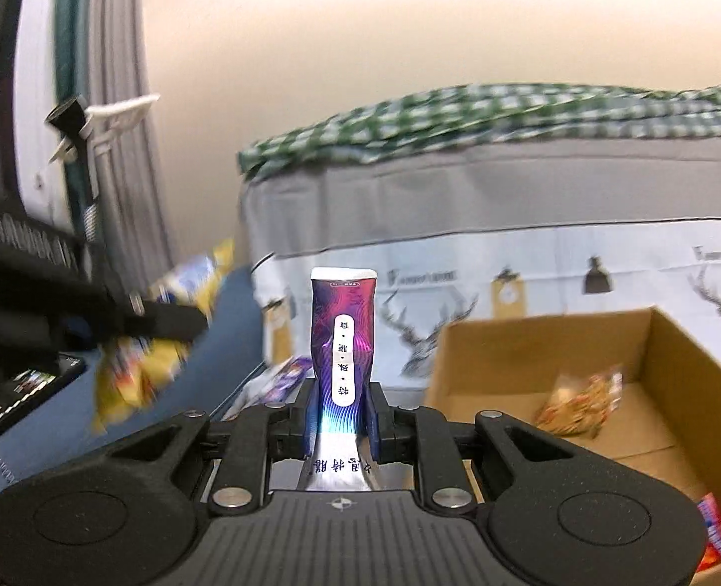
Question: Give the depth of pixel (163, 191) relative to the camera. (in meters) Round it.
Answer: 1.01 meters

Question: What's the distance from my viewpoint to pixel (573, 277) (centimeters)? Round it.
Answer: 57 centimeters

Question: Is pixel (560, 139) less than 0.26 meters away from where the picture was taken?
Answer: no

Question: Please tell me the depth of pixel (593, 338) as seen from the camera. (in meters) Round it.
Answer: 0.38 meters

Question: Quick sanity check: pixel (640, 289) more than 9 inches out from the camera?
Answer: yes

